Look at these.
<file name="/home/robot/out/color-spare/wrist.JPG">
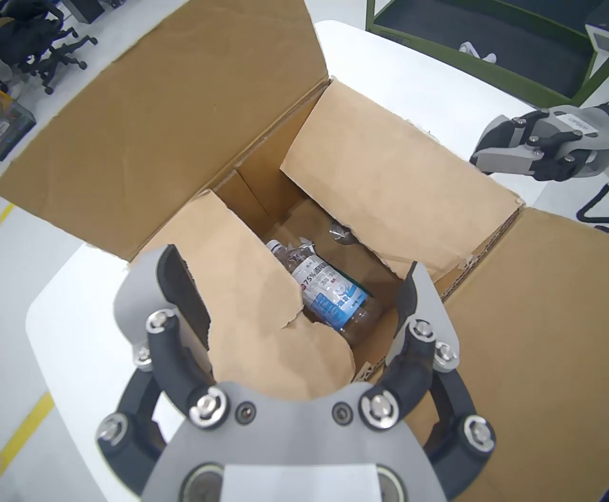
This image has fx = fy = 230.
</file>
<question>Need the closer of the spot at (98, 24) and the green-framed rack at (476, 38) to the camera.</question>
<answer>The green-framed rack at (476, 38)</answer>
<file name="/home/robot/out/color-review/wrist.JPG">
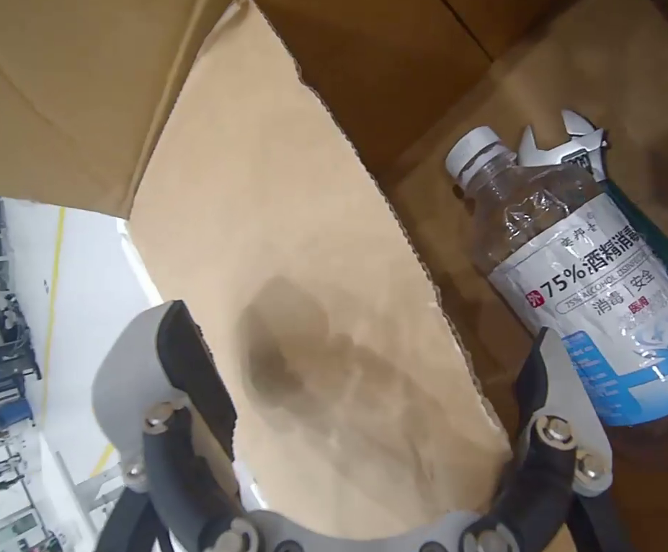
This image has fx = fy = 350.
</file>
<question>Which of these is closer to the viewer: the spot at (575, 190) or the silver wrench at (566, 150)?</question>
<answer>The spot at (575, 190)</answer>
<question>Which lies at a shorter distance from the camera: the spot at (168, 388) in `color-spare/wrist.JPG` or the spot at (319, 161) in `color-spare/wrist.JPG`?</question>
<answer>The spot at (168, 388) in `color-spare/wrist.JPG`</answer>
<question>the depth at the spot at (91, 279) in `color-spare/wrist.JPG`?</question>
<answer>Approx. 43.3 centimeters</answer>
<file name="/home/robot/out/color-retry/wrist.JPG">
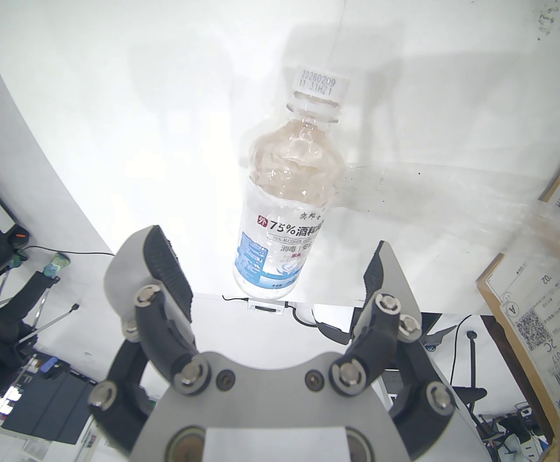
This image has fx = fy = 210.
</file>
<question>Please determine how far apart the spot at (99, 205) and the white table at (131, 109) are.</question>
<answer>Approx. 13.1 centimeters</answer>
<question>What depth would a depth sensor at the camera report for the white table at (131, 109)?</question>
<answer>Approx. 15.9 centimeters</answer>
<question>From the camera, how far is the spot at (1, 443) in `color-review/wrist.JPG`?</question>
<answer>Approx. 440.4 centimeters</answer>
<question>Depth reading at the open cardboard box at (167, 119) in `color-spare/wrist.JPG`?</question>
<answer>Approx. 19.5 centimeters</answer>
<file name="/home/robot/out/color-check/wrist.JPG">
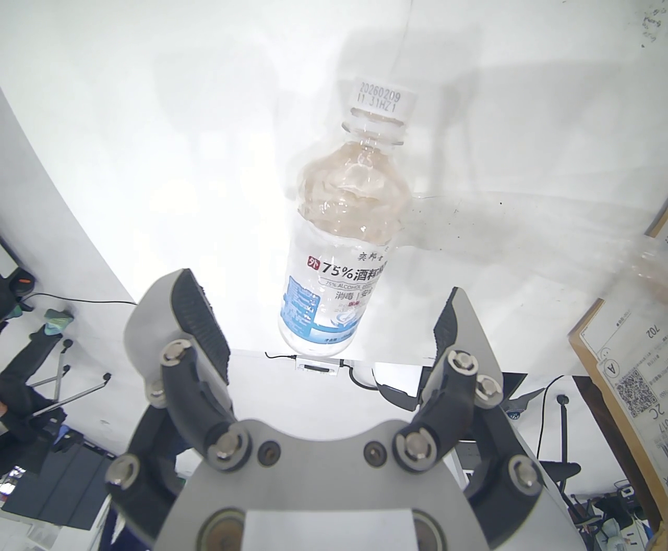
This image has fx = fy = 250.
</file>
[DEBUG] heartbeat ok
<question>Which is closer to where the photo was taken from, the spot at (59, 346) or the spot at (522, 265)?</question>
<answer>The spot at (522, 265)</answer>
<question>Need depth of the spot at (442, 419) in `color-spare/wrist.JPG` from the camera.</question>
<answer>Approx. 7.0 centimeters</answer>
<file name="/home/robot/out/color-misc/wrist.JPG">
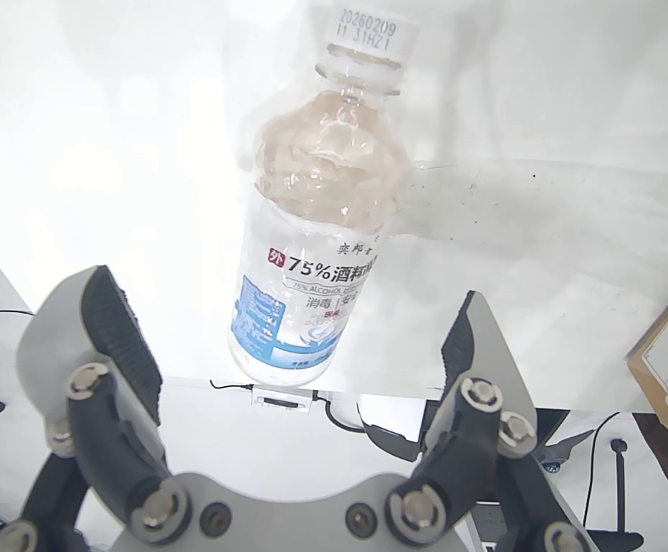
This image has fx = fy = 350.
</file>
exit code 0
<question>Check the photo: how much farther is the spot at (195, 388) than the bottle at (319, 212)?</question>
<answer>Approx. 131.9 centimeters</answer>
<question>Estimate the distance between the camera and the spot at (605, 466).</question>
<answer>Approx. 171.0 centimeters</answer>
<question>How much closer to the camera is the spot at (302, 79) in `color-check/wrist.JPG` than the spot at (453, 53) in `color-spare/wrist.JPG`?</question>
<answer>48.0 centimeters</answer>
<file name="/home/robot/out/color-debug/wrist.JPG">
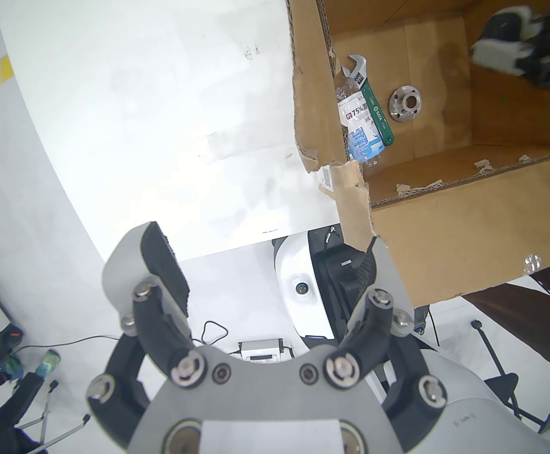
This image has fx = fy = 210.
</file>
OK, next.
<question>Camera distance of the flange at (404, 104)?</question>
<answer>Approx. 31.4 centimeters</answer>
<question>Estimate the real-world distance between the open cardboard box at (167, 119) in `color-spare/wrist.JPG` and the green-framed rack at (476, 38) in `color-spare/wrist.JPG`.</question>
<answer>Approx. 99.9 centimeters</answer>
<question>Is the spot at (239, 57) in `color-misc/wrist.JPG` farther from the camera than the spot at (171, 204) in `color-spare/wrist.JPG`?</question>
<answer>No</answer>
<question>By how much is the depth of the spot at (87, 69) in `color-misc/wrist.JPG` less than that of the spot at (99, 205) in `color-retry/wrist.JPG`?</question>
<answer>8.9 centimeters</answer>
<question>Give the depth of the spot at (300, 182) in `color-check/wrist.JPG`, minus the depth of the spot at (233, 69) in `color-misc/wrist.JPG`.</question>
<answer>2.6 centimeters</answer>
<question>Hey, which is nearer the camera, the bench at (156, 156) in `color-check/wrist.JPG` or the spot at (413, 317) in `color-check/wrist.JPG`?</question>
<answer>The bench at (156, 156) in `color-check/wrist.JPG`</answer>
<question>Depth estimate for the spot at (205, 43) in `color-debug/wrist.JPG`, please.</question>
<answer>Approx. 30.2 centimeters</answer>
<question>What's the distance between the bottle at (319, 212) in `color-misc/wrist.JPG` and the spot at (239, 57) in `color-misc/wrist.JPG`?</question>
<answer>Approx. 8.2 centimeters</answer>
